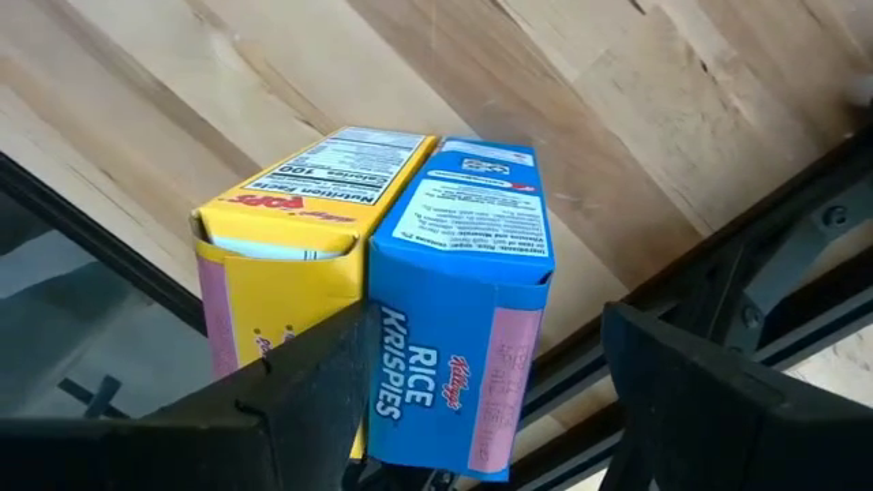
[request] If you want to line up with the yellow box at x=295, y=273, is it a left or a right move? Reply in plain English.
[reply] From what I can see, left.
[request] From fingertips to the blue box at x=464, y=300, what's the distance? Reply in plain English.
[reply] Estimated at 0.012 m.
